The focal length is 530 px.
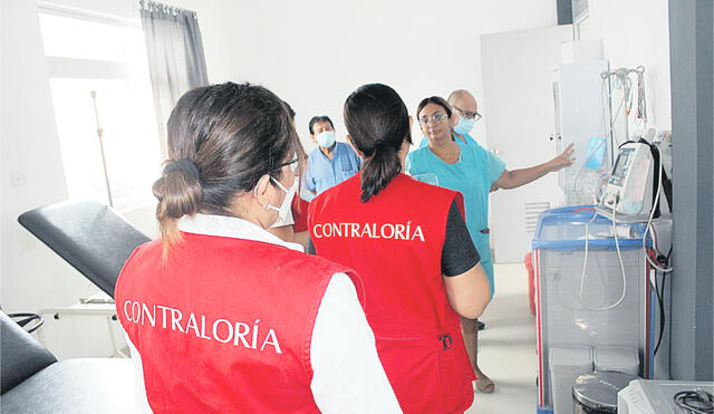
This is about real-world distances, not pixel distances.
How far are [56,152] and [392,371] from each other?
272cm

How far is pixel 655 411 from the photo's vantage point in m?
1.20

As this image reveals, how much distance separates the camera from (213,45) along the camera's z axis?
16.5ft

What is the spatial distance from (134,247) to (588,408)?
1.98 metres

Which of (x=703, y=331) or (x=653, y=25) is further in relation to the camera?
(x=653, y=25)

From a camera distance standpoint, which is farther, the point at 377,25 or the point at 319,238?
the point at 377,25

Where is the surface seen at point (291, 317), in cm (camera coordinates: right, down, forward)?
(-8, 14, 68)

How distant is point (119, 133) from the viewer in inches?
163

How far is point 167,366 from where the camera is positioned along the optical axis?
2.60 feet

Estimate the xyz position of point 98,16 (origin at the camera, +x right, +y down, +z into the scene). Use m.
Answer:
(-1.82, -1.35, 3.75)

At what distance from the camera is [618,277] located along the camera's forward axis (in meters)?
1.92

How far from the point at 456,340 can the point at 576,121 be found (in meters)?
2.03

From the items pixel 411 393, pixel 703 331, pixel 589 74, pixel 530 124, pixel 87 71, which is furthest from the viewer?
pixel 530 124

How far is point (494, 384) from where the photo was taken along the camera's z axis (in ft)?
8.55

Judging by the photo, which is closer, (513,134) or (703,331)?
(703,331)

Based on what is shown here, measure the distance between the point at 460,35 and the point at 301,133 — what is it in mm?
1718

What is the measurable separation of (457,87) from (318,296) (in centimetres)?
432

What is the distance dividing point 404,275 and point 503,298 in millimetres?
2636

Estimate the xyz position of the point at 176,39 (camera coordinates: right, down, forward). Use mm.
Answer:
(-1459, -1355, 4301)

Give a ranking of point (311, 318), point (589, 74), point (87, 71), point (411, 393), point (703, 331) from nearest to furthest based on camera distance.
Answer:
point (311, 318) < point (411, 393) < point (703, 331) < point (589, 74) < point (87, 71)

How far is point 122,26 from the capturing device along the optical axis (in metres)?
3.91

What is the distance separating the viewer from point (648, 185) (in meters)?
1.78

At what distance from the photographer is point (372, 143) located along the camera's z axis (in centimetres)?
139
